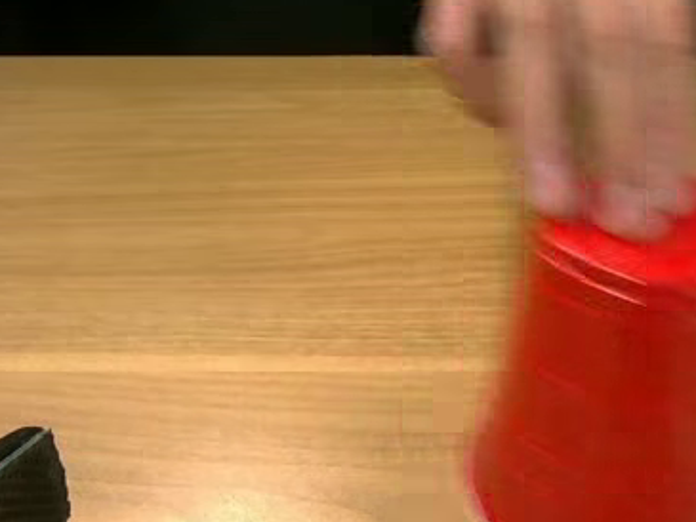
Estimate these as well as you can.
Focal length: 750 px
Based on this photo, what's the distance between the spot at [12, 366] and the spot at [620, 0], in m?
0.28m
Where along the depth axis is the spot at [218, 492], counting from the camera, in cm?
27cm
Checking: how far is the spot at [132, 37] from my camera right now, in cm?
66cm
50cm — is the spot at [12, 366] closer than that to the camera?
yes
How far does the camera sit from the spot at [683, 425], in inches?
8in
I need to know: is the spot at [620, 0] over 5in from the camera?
yes
